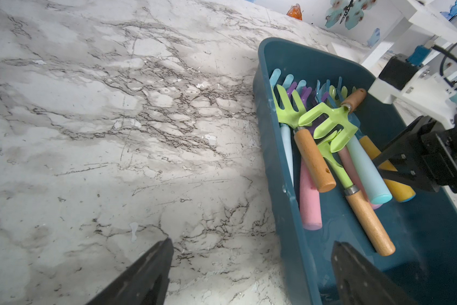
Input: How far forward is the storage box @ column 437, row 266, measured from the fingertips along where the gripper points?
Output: 0.084 metres
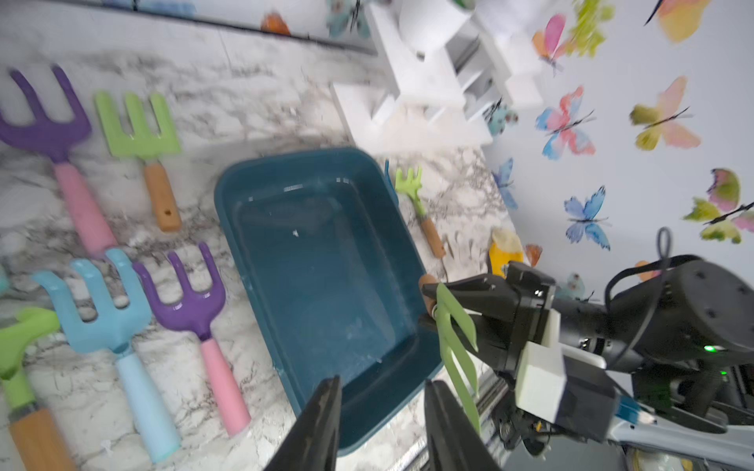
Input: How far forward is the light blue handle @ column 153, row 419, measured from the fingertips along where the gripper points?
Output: 0.097 metres
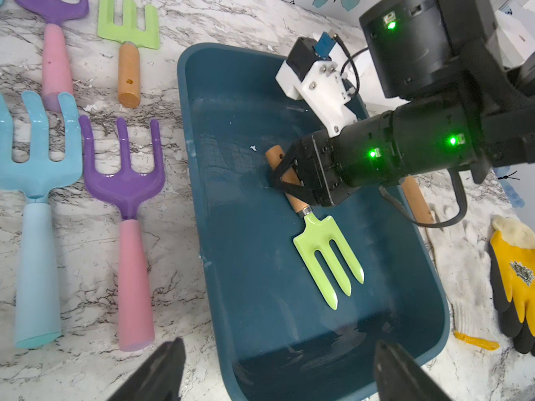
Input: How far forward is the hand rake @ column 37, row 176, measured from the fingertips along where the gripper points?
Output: 0.162 metres
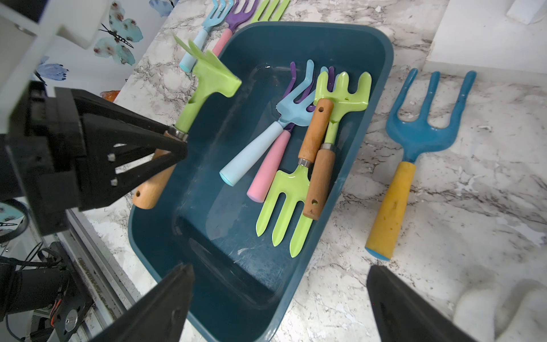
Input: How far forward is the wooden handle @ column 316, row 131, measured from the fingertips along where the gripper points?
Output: 0.168 metres
